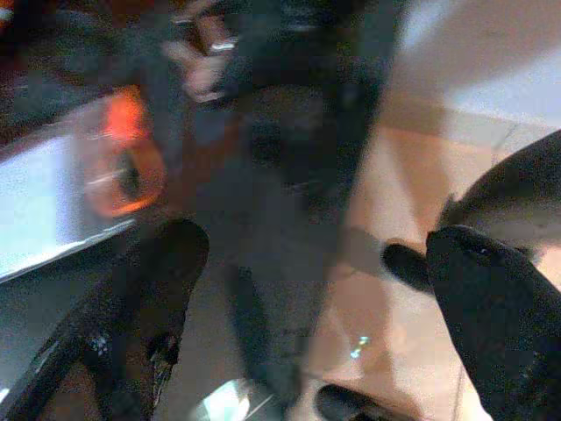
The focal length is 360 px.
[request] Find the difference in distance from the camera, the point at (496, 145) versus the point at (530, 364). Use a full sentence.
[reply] How much farther the point at (496, 145) is than the point at (530, 364) from the camera: 66.9 cm.
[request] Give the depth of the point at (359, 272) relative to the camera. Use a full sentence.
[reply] The point at (359, 272) lies at roughly 68.9 cm from the camera.
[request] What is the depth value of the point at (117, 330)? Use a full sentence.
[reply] In this image, the depth of the point at (117, 330) is roughly 6.0 cm.
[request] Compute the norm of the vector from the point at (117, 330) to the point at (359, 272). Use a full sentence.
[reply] Measured in 3D, the distance from the point at (117, 330) to the point at (359, 272) is 65.9 cm.
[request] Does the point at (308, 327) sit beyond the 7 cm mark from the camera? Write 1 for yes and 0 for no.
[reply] 1
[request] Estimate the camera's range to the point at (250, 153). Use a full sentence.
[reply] The distance between the lens and the point at (250, 153) is 16.4 cm.
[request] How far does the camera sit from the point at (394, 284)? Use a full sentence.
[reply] The camera is separated from the point at (394, 284) by 68.2 cm.
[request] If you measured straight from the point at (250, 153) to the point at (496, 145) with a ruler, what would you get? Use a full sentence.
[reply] As the crow flies, the point at (250, 153) to the point at (496, 145) is 73.4 cm.
